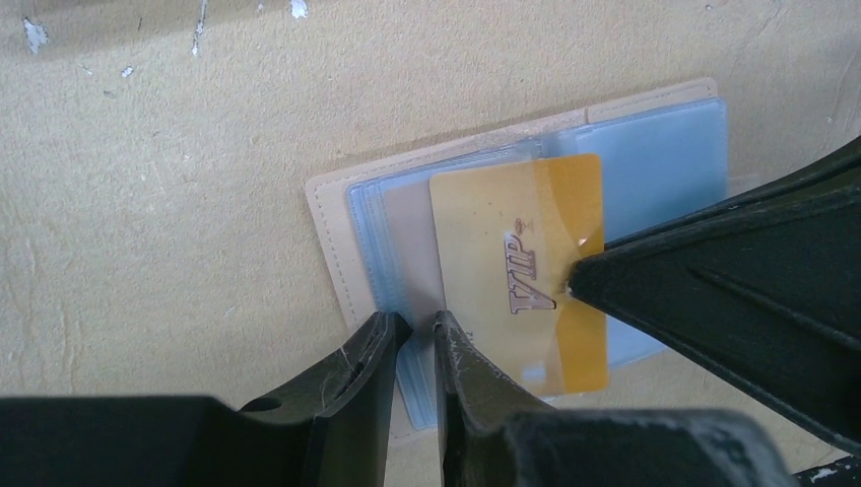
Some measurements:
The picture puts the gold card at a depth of 14 cm.
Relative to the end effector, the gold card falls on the right.
